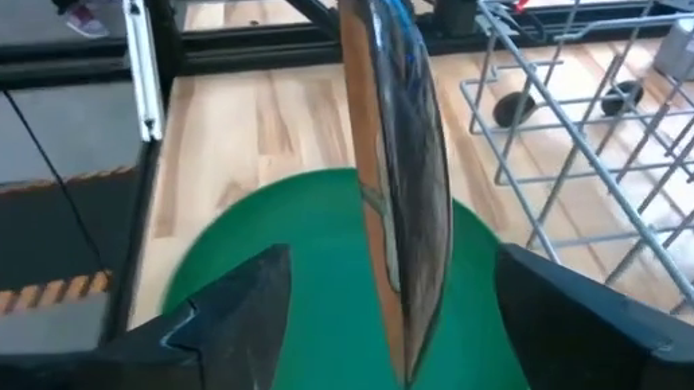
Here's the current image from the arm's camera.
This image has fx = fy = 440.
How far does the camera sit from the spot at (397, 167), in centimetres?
The spot at (397, 167) sits about 10.8 centimetres away.
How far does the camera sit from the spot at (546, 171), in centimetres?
The spot at (546, 171) sits about 42.6 centimetres away.
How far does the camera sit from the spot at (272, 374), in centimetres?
The spot at (272, 374) sits about 9.1 centimetres away.
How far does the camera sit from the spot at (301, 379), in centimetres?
The spot at (301, 379) sits about 29.9 centimetres away.
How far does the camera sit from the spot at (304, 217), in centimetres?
The spot at (304, 217) sits about 37.7 centimetres away.
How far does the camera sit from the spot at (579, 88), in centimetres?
The spot at (579, 88) sits about 51.3 centimetres away.
